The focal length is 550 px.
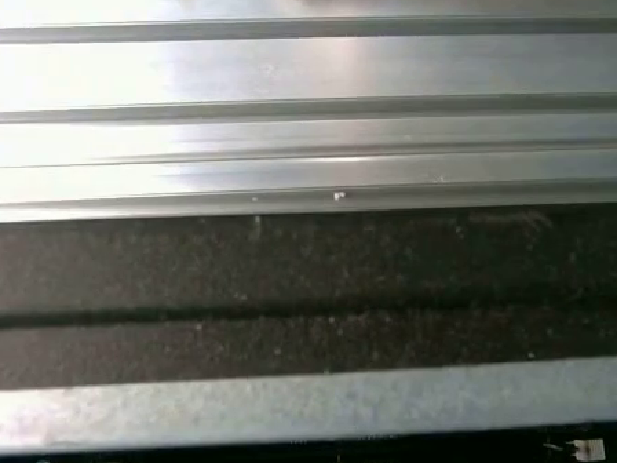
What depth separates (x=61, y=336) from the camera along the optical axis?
0.045 meters

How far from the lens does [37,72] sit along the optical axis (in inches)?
9.62

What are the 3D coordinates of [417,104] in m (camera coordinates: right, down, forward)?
(0.048, -0.056, 0.236)

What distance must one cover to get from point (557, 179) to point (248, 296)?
0.215 metres

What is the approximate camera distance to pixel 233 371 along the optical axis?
0.044m

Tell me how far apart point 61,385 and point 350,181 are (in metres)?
0.192

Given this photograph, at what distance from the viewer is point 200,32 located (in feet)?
0.805

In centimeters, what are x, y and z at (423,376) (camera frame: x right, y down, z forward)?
(0.9, 1.2, 4.4)

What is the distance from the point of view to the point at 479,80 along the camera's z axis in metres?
0.236

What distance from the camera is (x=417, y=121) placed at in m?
0.234

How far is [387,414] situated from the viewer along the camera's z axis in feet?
0.142

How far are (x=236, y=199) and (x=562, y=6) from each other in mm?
173

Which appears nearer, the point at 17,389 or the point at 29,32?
the point at 17,389

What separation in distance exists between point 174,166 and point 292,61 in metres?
0.069

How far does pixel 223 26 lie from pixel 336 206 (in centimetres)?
9.5

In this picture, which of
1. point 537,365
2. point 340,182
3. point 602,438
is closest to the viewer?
point 537,365

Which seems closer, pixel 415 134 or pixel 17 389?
pixel 17 389

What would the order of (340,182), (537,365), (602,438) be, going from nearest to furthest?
(537,365)
(602,438)
(340,182)

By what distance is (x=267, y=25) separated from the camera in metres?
0.245

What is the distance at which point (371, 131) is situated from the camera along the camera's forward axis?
234 millimetres

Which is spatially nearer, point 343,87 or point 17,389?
point 17,389

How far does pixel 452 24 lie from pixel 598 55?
6.8 centimetres

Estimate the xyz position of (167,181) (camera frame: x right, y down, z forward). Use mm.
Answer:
(-58, -21, 233)
